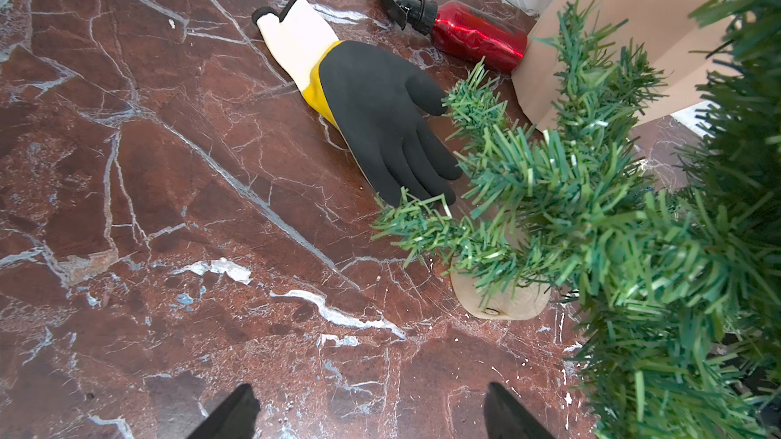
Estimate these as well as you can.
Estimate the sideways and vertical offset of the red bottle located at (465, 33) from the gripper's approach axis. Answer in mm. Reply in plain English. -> To line the gripper up with the red bottle located at (465, 33) in its own frame, it should move 112 millimetres to the right and 126 millimetres up.
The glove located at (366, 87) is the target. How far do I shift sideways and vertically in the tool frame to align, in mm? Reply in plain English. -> To line the gripper up with the glove located at (366, 87) in its own frame, it should move 2 millimetres to the left and 76 millimetres up.
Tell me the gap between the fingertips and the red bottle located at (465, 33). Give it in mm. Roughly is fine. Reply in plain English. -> The red bottle located at (465, 33) is 378 millimetres away.
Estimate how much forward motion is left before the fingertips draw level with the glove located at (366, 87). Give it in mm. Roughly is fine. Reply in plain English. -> Something like 247 millimetres.
